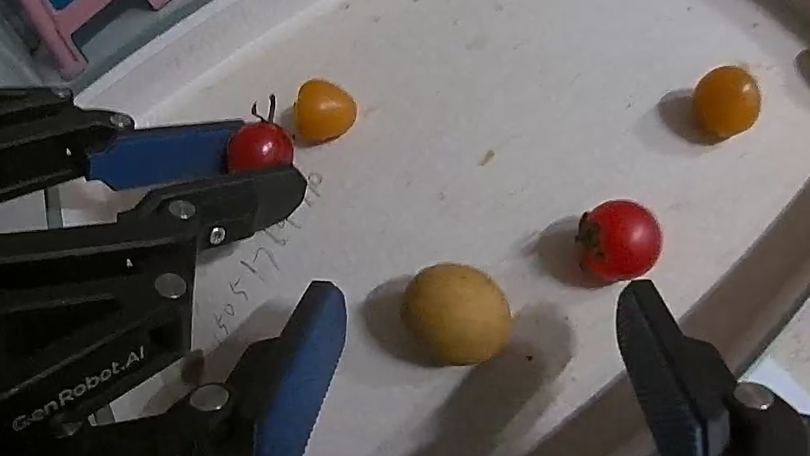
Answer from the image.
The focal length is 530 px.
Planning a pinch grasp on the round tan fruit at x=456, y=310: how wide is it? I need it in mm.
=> 28 mm
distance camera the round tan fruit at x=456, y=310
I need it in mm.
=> Roughly 120 mm from the viewpoint.
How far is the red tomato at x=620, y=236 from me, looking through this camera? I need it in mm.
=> The camera is 133 mm from the red tomato at x=620, y=236.
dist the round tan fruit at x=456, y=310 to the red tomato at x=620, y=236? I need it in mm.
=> They're about 46 mm apart.
